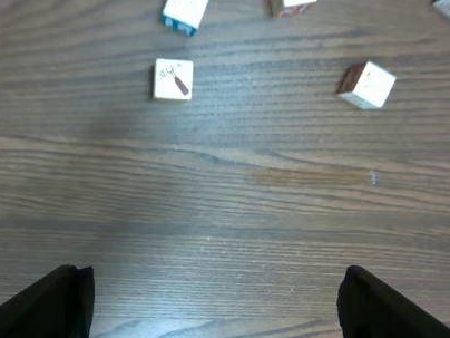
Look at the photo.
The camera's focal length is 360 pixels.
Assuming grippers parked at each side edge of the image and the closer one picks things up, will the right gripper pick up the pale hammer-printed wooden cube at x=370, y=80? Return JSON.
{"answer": "yes"}
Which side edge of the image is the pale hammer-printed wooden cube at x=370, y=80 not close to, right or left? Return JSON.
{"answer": "left"}
